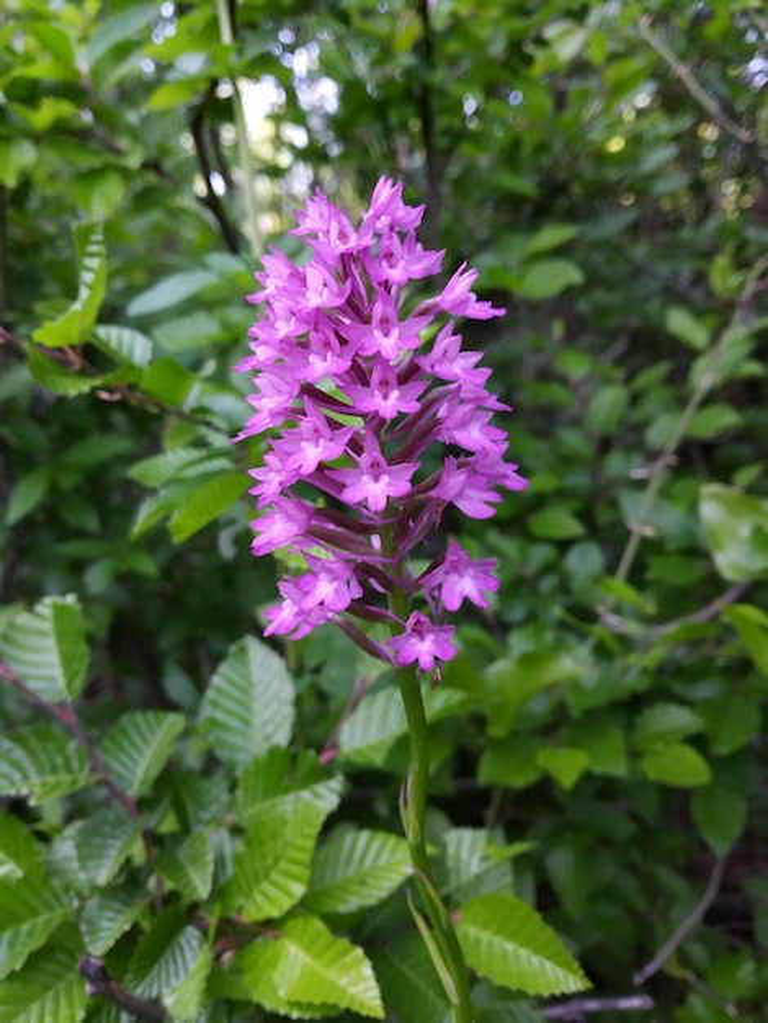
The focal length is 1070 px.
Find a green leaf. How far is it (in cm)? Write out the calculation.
Pixel: (311, 973)
Opposite edges: (241, 955), (378, 989)
Size in the image = sqrt((378 - 241)^2 + (989 - 955)^2) = 141 px
Actual size: about 3.0 cm
Depth = focal length * actual size / size in the image = 1070 * 3.0 / 141 = 22.8 cm
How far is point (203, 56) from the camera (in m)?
0.319
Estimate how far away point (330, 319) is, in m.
0.192
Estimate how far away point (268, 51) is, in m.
0.325
